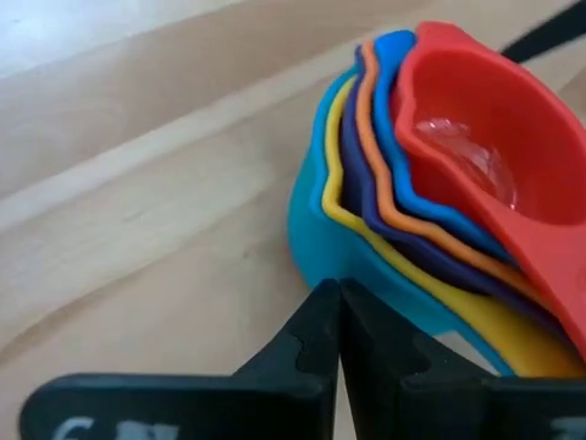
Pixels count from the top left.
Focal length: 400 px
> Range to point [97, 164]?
Its depth is about 14.0 cm.
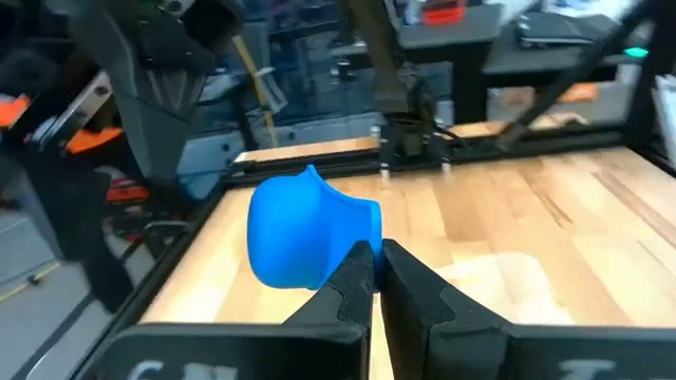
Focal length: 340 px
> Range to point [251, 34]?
Its depth is about 269.2 cm.
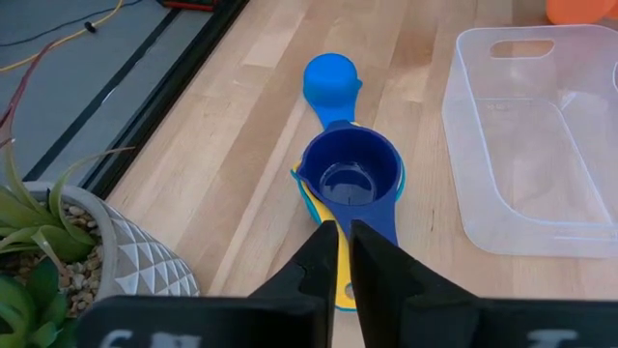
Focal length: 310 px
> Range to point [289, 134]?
Its depth is about 34.2 cm.
